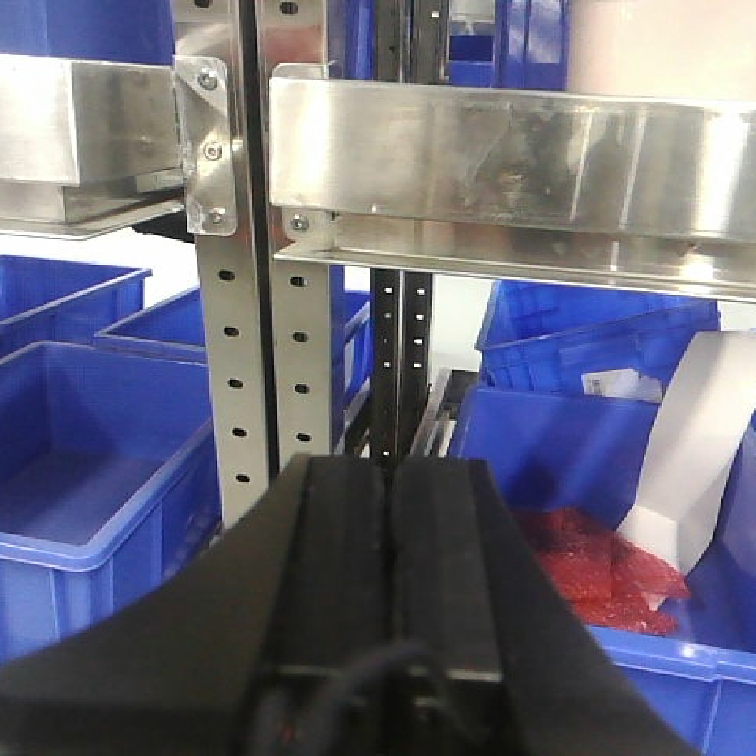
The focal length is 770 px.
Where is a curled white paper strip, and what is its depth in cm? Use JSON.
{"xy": [704, 427], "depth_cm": 88.8}
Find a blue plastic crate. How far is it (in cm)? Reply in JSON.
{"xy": [736, 665], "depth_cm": 58.8}
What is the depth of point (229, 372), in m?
0.65
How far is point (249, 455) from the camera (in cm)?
67.1
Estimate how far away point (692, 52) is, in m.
0.39
